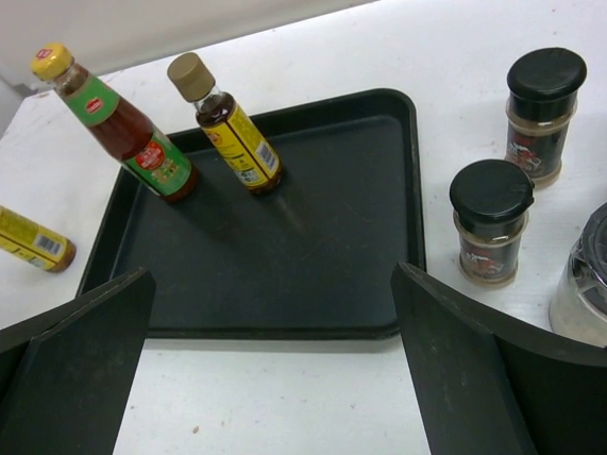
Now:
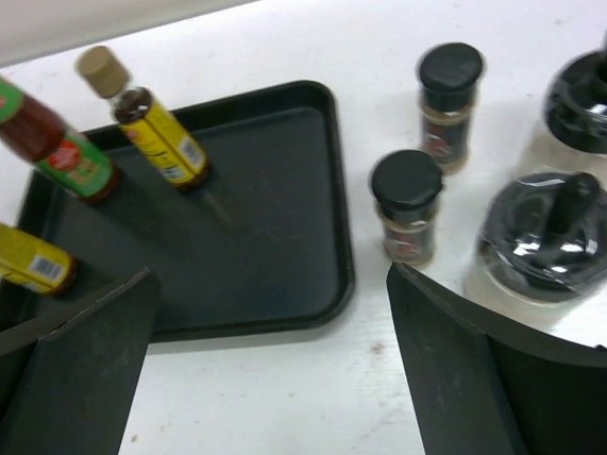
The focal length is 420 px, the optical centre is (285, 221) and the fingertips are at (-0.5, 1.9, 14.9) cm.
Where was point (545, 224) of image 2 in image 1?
out of view
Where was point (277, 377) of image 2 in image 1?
[340, 387]
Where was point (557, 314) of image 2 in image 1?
out of view
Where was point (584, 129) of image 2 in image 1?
out of view
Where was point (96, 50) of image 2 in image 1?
[186, 57]
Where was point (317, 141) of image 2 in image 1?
[394, 150]
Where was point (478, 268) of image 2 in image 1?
[569, 290]
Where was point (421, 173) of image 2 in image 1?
[506, 184]
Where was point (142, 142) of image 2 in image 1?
[222, 145]
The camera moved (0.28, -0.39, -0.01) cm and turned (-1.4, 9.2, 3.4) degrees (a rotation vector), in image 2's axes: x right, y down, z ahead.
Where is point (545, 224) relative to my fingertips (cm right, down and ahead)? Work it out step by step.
Same point in image 1: out of view, so can't triangulate
Depth ~ 19.5 cm
Right of the camera = (x - centre x) * depth / focal length = (545 - 285) * 19.5 / 420 = 12.1 cm
Down from the camera = (y - centre y) * depth / focal length = (224 - 221) * 19.5 / 420 = 0.1 cm
From the fingertips = (right, down, depth) - fingertips = (12.1, 0.1, 19.5) - (-0.5, 1.9, 14.9) = (12.6, -1.8, 4.6) cm
Would the fingertips close on that exact spot? no
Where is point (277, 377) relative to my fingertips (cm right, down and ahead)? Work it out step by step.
Same point in image 1: (340, 387)
Lens distortion: small
Without the rotation = (340, 387) rotated by (1.4, -9.2, -3.4) degrees = (281, 372)
Parallax in y = 372 - 377 = -5 px, too small to triangulate
Depth ~ 31.1 cm
Right of the camera = (x - centre x) * depth / focal length = (277 - 285) * 31.1 / 420 = -0.6 cm
Down from the camera = (y - centre y) * depth / focal length = (377 - 221) * 31.1 / 420 = 11.6 cm
From the fingertips = (right, down, depth) - fingertips = (-0.6, 11.6, 31.1) - (-0.5, 1.9, 14.9) = (-0.1, 9.7, 16.2) cm
Would the fingertips close on that exact spot? no
